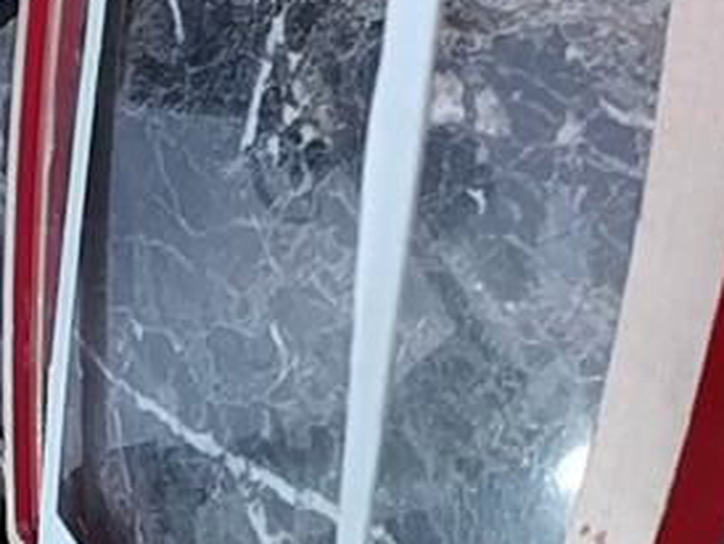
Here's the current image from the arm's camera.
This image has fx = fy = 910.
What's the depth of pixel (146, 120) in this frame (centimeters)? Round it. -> 29 centimeters
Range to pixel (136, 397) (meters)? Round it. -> 0.31 meters
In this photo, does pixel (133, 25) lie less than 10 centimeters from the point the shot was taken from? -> no
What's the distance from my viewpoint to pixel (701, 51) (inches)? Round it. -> 4 inches
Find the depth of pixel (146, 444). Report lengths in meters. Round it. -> 0.31 meters
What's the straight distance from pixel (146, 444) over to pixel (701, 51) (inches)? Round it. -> 10 inches
